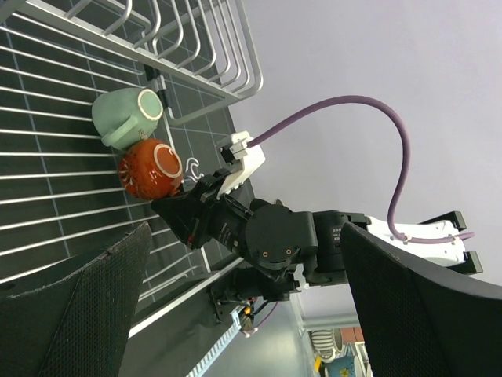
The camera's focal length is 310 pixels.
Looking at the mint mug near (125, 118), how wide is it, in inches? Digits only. 3.6
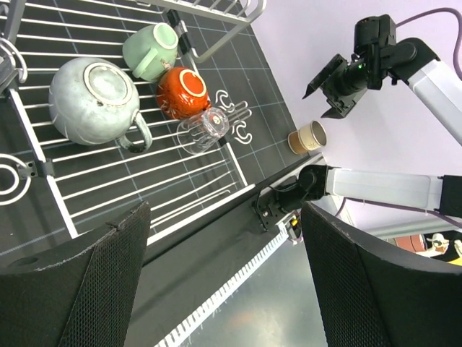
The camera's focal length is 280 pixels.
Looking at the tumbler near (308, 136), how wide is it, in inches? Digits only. 2.8
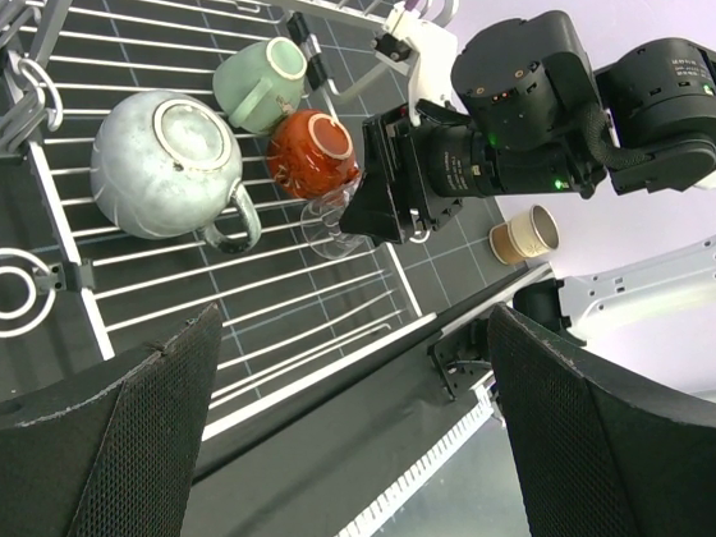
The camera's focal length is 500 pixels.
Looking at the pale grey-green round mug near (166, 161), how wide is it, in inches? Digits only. 3.8
